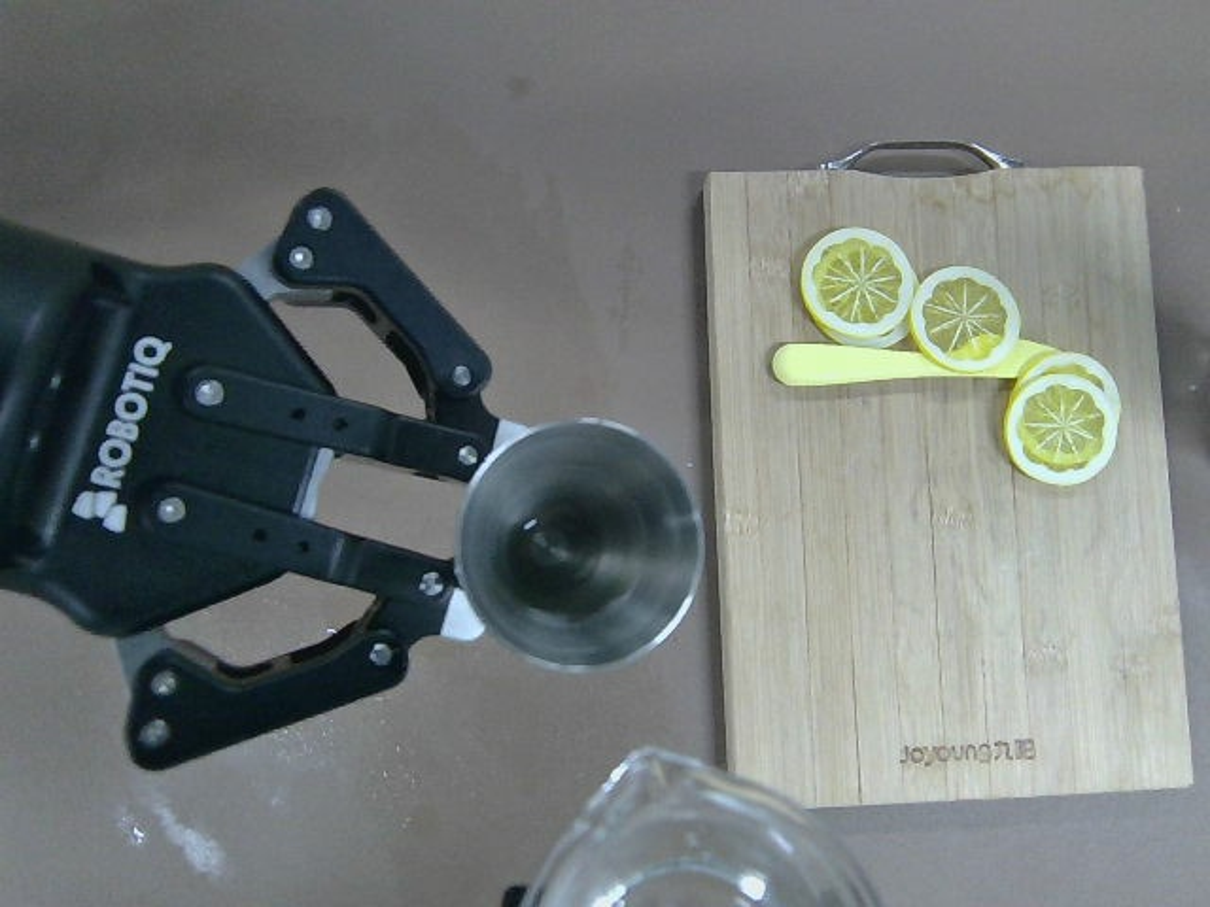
the wooden cutting board @ [951, 628] width (real) (centimetres)	24.0
